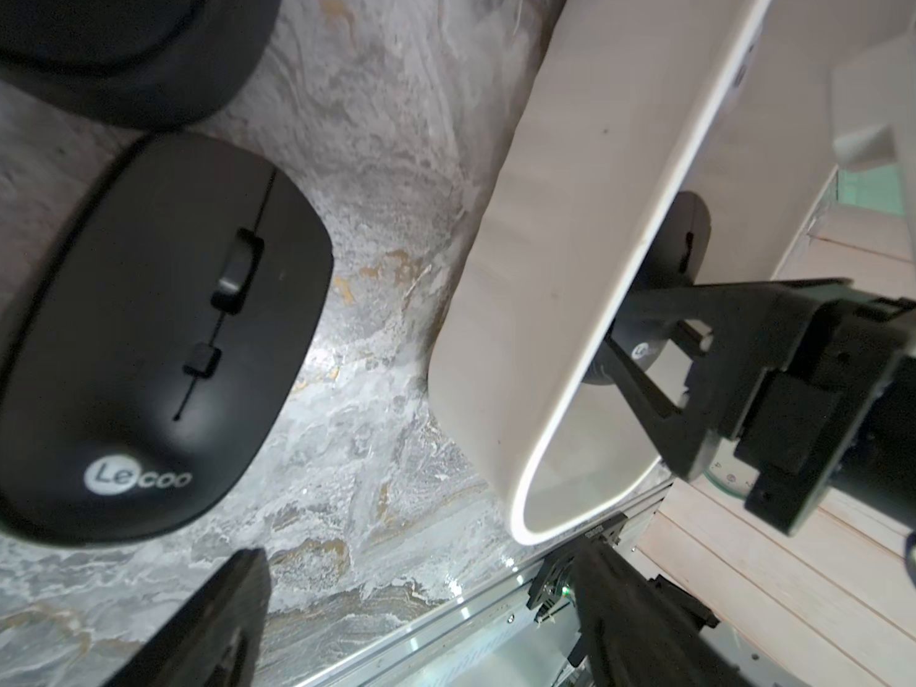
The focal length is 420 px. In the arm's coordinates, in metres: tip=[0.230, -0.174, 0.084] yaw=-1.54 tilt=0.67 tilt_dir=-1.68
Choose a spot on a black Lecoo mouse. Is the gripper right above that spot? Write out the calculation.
Black Lecoo mouse: pixel (146, 343)
Where the gripper would land: (295, 392)
Error right in the picture ≈ -0.035 m
Error up in the picture ≈ 0.047 m
Picture right, in the arm's axes = (cos(yaw), sin(yaw)) = (cos(-1.54), sin(-1.54)) = (0.031, -1.000)
Picture up, in the arm's axes = (-sin(yaw), cos(yaw)) = (1.000, 0.031)
Move = error right × picture right + error up × picture up = -0.035 × (0.031, -1.000) + 0.047 × (1.000, 0.031) = (0.046, 0.036) m
Goal = tip + move = (0.230, -0.174) + (0.046, 0.036) = (0.276, -0.138) m
Distance to move = √(0.046² + 0.036²) = 0.058 m
Lined up (within 0.02 m)? 0.058 ≥ 0.02, so no
